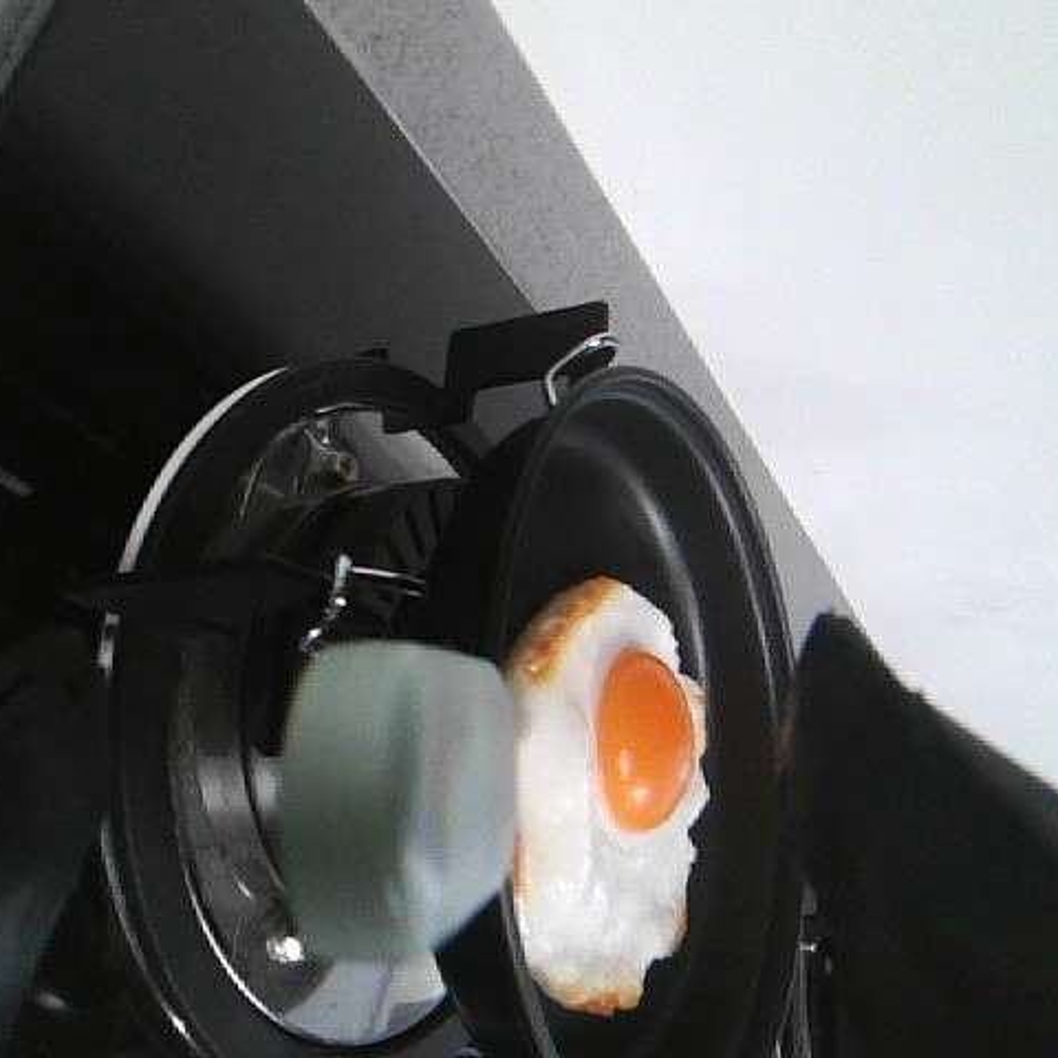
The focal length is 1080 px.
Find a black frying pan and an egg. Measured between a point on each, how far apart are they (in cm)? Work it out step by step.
Black frying pan: pixel (618, 486), depth ≈ 28.8 cm
Egg: pixel (613, 792), depth ≈ 23.9 cm
Difference in the image plane ≈ 6.8 cm
Depth difference = 28.8 - 23.9 = 4.9 cm
Distance = √(difference in the image plane² + depth difference²) = √(6.8² + 4.9²) = 8.4 cm
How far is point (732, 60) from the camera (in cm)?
40.5
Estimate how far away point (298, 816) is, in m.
0.103
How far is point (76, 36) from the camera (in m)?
0.235
